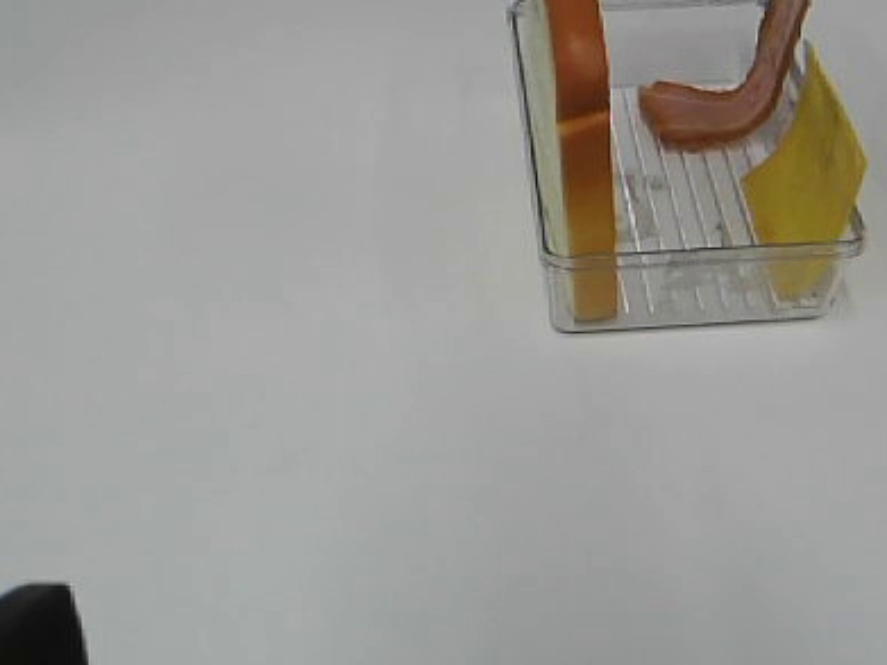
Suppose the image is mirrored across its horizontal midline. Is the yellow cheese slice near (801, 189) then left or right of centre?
right
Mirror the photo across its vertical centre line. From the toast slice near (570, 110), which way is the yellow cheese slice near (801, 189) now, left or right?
left
